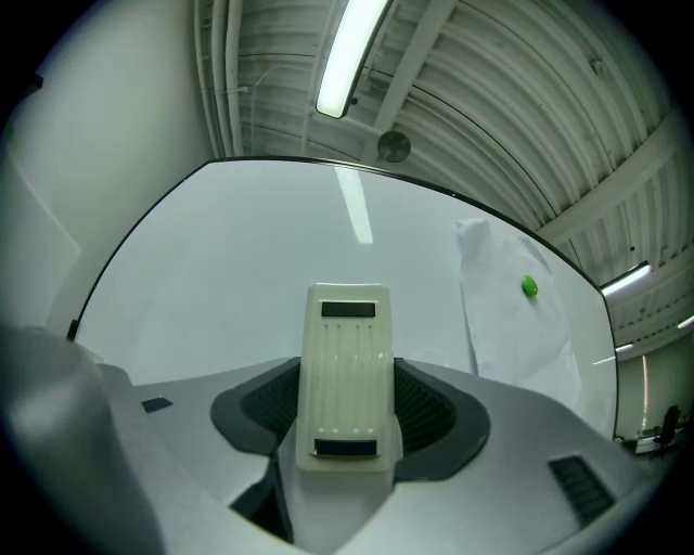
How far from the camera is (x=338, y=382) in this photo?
0.249 feet

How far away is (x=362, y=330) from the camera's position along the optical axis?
8.8 cm

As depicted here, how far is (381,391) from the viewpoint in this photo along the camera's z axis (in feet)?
0.243

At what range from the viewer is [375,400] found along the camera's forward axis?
7.2 centimetres

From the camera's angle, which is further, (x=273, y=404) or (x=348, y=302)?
(x=348, y=302)

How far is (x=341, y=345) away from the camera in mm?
84

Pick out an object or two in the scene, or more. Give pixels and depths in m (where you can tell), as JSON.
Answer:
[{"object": "cream eraser", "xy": [348, 357], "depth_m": 0.081}, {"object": "whiteboard", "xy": [249, 259]}, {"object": "green magnet", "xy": [527, 285]}]

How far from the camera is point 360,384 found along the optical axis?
75mm

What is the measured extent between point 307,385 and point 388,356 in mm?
46

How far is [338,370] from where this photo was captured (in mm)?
78

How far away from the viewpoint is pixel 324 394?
7.4cm

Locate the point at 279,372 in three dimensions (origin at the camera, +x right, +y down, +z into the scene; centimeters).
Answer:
(-3.3, 4.6, 6.8)

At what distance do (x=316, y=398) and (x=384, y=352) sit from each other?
4.4 cm

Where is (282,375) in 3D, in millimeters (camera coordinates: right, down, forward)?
(-31, 47, 67)

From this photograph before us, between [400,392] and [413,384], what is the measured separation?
1.6cm

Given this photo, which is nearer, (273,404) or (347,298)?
(273,404)
